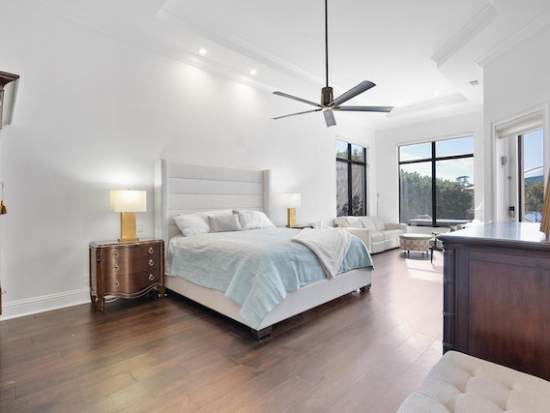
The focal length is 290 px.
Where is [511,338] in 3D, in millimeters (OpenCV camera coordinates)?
(1190, 661, 1482)

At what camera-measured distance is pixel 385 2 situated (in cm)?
335

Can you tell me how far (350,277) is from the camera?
11.4ft

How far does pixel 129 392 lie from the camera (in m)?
1.77

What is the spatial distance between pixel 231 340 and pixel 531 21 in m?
4.72

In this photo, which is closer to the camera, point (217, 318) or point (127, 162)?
point (217, 318)

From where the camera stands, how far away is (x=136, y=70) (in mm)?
3791

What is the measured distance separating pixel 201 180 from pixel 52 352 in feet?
8.59

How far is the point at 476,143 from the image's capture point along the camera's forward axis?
655cm

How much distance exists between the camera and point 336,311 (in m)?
3.08

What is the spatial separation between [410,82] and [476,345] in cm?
534

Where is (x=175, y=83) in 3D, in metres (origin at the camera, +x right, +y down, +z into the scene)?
(-1.40, -1.73, 4.15)

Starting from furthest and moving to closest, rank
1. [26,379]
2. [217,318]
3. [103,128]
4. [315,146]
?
[315,146], [103,128], [217,318], [26,379]

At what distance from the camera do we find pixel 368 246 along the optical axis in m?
6.03

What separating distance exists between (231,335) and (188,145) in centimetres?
281

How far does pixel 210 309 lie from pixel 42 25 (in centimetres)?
347

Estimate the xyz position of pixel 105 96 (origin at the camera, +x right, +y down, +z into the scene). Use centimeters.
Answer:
(-203, -132, 353)

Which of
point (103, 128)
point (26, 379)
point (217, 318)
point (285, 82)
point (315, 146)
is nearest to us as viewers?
point (26, 379)

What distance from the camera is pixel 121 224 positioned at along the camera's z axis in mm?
3466

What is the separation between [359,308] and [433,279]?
1.79m

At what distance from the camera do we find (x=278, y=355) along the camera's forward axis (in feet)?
7.20

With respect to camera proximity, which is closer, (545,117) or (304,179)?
(545,117)
